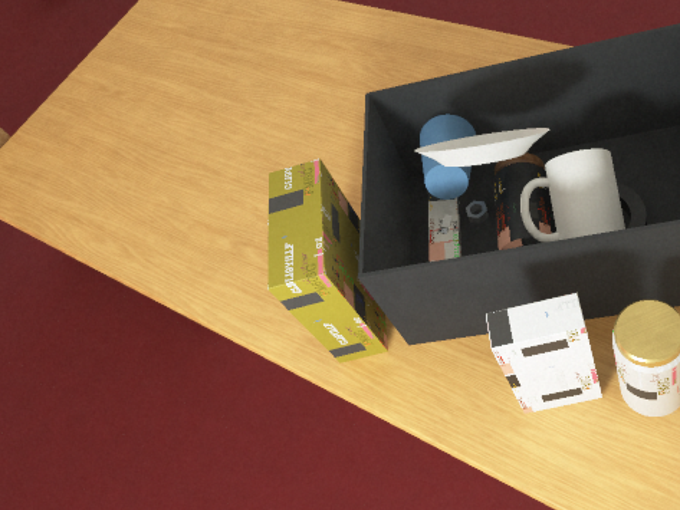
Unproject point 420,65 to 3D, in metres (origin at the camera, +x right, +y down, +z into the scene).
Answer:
(0.125, -0.296, 1.118)

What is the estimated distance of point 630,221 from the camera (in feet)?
2.66

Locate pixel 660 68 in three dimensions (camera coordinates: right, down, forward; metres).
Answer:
(0.374, -0.220, 0.802)

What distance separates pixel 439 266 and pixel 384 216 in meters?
0.15

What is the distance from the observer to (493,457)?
2.495 feet

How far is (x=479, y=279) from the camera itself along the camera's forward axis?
73.2cm

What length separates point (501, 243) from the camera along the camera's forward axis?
0.82 m

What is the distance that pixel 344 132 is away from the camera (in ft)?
3.62

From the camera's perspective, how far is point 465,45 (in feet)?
3.63

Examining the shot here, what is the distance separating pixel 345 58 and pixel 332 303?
1.835 feet

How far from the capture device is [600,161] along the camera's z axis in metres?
0.75

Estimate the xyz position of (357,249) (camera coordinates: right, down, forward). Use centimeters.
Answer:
(2.1, -0.7, 86.4)

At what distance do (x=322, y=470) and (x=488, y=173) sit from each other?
1027 millimetres

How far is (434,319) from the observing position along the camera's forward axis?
81.2 centimetres

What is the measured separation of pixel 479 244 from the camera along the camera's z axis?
903 mm

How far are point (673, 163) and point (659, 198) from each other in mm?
57
